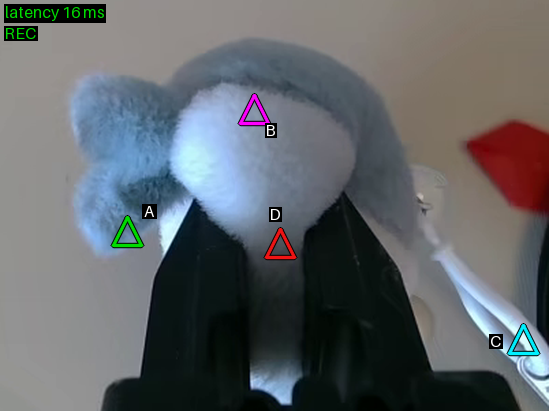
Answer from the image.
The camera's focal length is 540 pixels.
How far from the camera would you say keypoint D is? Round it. Close to 4 inches.
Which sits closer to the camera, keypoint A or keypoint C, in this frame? Should be keypoint A.
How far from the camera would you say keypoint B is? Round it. It's 4 inches away.
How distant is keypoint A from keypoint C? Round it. About 5 inches.
